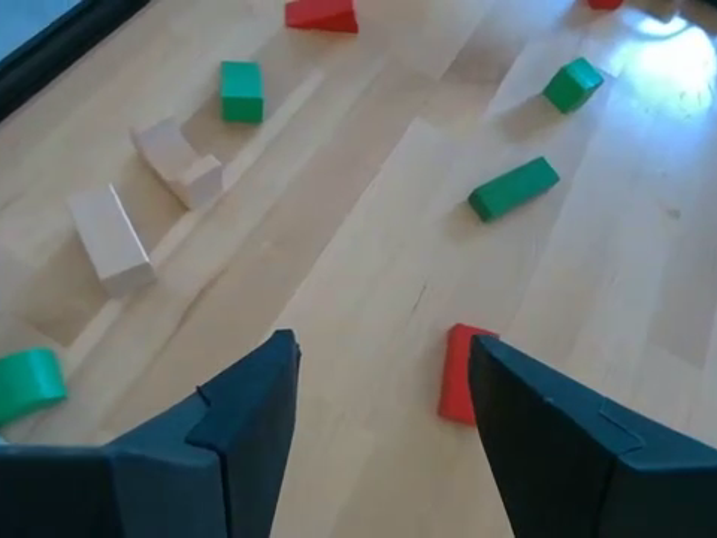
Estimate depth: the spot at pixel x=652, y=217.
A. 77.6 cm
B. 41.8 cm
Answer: B
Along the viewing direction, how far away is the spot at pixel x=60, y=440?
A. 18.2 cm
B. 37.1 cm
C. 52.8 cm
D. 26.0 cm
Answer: D
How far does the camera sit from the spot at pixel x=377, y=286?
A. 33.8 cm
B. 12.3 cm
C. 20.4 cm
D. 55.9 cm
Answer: A
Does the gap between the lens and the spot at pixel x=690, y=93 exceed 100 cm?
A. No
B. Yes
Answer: A
